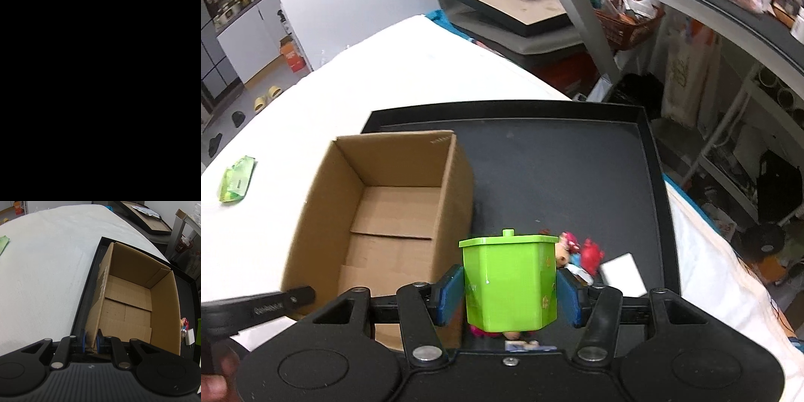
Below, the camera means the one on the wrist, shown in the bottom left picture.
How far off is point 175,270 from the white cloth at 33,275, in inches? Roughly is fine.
18 inches.
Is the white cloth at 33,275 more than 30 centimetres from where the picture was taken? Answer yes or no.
No.
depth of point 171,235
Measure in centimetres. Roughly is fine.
43 centimetres.
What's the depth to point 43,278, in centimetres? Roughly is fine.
24 centimetres.
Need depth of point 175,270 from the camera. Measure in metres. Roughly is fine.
0.35 metres.
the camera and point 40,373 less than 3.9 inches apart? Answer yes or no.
Yes.
